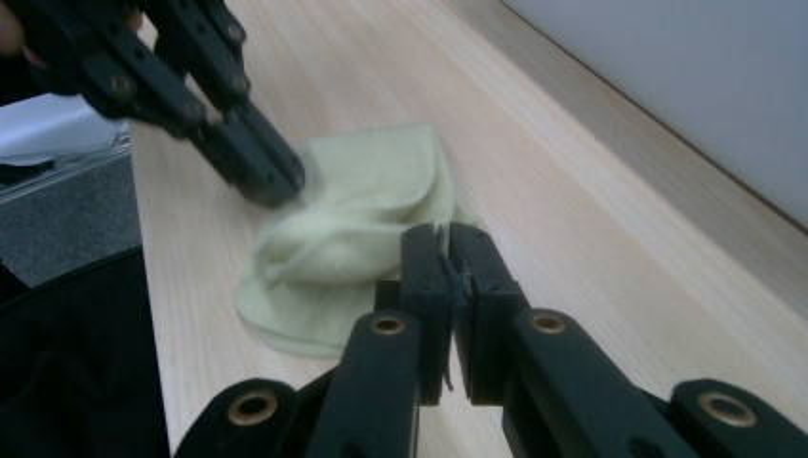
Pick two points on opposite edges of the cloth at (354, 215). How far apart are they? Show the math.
True size ≈ 11.1 cm
Endpoints: (247, 321), (436, 135)
Apparent size = √((436 − 247)² + (321 − 135)²) = 265 px
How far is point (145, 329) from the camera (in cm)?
24.9
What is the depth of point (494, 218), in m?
0.18
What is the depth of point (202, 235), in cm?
19.2
